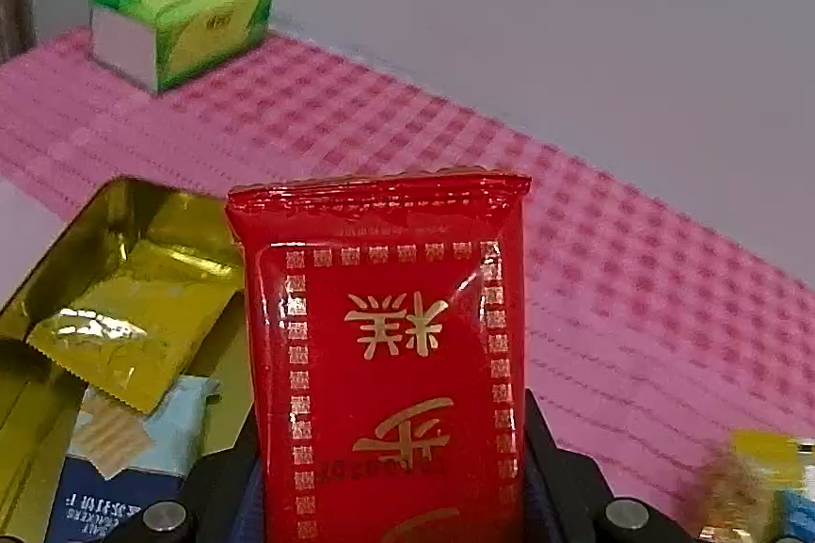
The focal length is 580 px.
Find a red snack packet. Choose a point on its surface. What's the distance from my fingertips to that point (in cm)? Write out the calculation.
Where the fingertips would meet: at (401, 418), depth ≈ 12.9 cm
Red snack packet: at (384, 290), depth ≈ 10.3 cm
Forward = object depth - fingertip depth = 10.3 - 12.9 = -2.6 cm
Right of the fingertips ≈ -0.3 cm
Down from the fingertips ≈ -3.1 cm
Straight-line distance = sqrt(forward^2 + right^2 + down^2) = sqrt((-2.6)^2 + (-0.3)^2 + (-3.1)^2) = 4.1 cm
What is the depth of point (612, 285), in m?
0.37
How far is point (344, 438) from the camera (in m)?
0.10
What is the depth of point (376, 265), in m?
0.10
